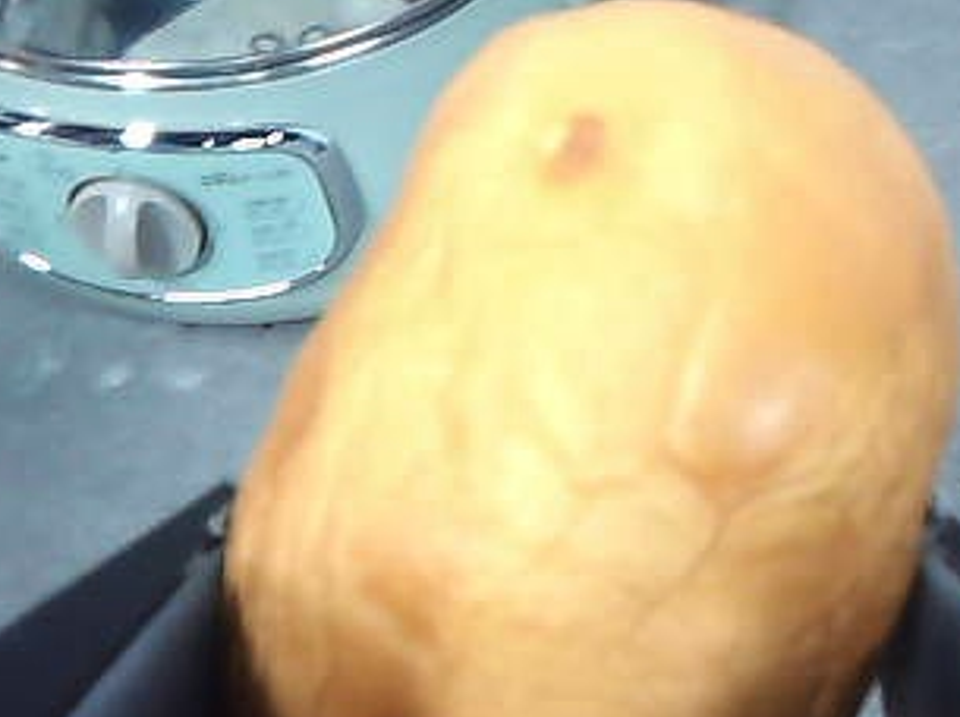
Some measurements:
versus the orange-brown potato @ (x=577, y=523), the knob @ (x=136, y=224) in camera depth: farther
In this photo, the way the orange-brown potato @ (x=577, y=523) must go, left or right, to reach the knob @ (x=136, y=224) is left.
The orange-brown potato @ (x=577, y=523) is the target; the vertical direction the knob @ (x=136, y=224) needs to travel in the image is down.
